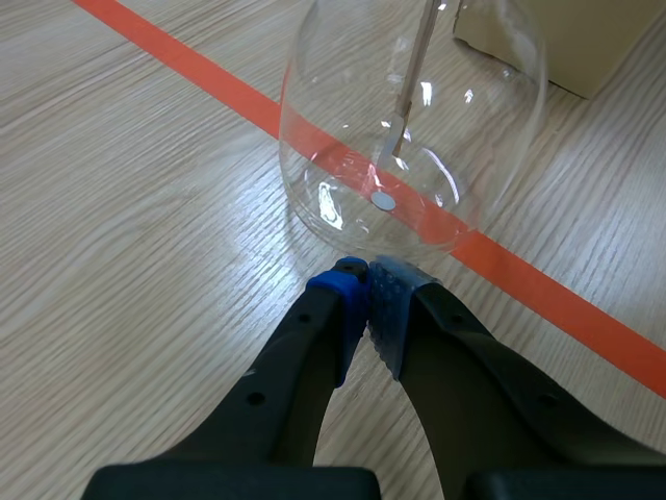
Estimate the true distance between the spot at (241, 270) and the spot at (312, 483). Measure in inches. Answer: 5.3 inches.
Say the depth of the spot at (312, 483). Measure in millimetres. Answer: 44 millimetres.
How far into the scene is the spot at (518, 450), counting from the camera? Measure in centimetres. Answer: 6.5 centimetres.
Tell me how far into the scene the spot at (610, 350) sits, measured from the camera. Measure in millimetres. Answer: 165 millimetres.
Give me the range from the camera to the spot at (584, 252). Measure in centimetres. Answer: 18.9 centimetres.
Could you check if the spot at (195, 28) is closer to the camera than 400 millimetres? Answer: Yes.
